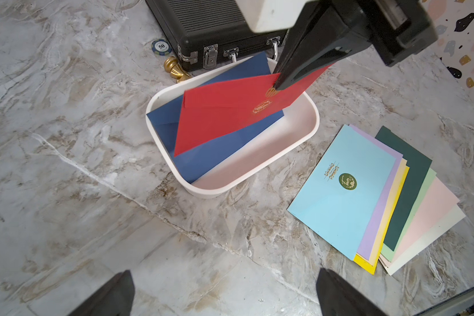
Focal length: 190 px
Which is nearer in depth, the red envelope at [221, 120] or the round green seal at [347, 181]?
The red envelope

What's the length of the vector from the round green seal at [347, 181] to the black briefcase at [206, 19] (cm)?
36.1 centimeters

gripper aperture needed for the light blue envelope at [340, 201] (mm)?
118 millimeters

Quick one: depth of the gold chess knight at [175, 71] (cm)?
34.1 centimeters

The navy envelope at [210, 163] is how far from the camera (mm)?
299 millimeters

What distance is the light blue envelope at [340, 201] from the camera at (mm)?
323 millimeters

